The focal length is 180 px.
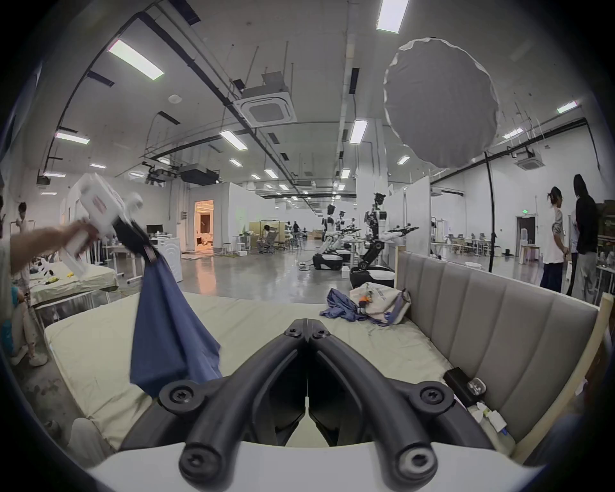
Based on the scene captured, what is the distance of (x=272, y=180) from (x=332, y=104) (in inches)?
169.15

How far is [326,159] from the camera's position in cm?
769.4

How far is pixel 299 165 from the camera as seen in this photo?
26.166ft

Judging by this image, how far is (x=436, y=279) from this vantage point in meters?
0.631

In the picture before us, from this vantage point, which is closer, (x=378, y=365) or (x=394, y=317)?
(x=378, y=365)

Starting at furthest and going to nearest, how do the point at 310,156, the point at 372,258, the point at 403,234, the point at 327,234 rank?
the point at 310,156 → the point at 327,234 → the point at 372,258 → the point at 403,234

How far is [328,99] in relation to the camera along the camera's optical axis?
179.08 inches

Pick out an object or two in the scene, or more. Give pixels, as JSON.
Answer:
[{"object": "hanging shirt", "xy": [167, 326]}, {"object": "grey padded headboard", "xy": [499, 332]}]

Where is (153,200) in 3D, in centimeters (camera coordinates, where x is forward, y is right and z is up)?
(559.6, -630.7, 186.7)

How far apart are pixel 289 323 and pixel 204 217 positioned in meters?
7.810

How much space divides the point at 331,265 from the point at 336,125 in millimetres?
5378

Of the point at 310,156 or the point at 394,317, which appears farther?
the point at 310,156

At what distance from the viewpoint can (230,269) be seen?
169.21 inches

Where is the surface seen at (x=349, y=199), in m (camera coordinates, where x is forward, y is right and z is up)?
(7.370, 1.771, 1.990)

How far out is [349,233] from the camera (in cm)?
446.1

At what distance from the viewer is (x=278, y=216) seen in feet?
25.493

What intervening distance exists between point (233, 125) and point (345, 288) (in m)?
5.528

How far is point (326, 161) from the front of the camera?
25.293 ft
